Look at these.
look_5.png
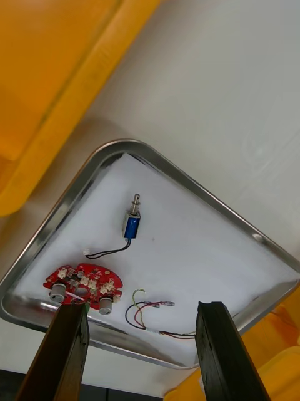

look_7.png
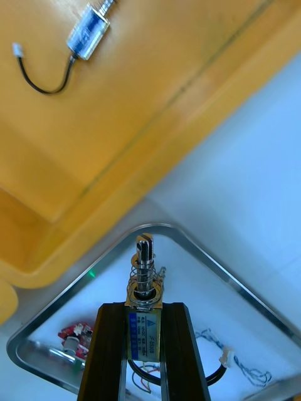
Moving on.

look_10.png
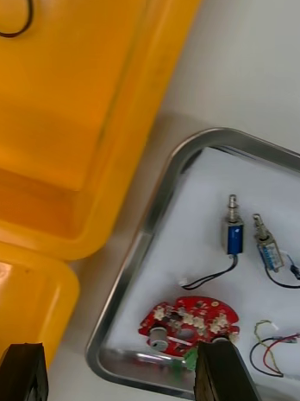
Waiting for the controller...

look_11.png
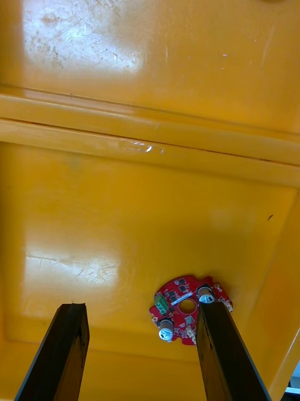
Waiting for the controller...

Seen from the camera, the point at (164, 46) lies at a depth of 8.0 inches.
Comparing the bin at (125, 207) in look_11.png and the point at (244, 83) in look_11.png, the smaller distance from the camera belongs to the point at (244, 83) in look_11.png.
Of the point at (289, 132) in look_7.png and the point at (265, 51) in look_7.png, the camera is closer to the point at (265, 51) in look_7.png.
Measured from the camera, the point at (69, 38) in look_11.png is 8.0 inches away.
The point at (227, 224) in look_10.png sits 11.2 inches from the camera.
